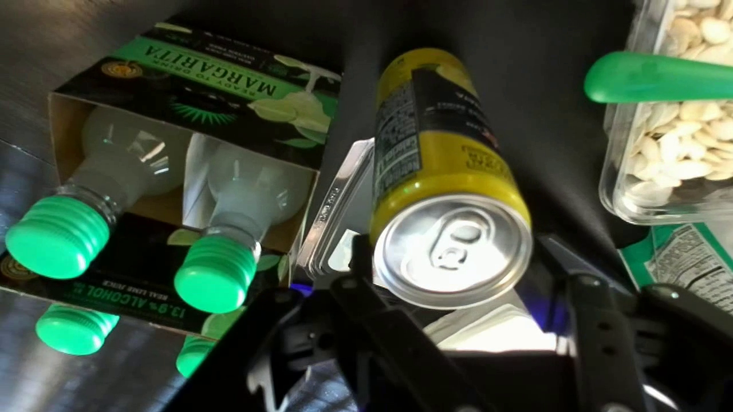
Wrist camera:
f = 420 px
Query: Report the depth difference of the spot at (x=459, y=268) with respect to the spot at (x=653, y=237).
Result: About -7.1 inches.
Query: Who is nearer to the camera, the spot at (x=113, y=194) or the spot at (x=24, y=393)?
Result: The spot at (x=113, y=194).
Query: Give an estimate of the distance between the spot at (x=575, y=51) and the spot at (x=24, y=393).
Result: About 31.1 inches.
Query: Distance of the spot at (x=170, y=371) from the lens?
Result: About 20.9 inches.
